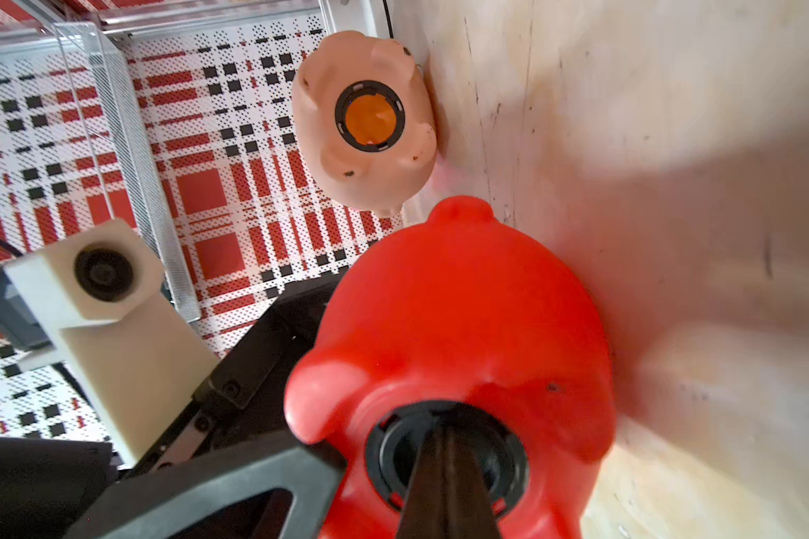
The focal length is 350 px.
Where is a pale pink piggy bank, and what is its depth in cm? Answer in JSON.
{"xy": [361, 98], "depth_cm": 23.5}
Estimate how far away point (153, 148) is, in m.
0.647
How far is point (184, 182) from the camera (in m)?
0.658
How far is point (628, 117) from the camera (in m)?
0.093
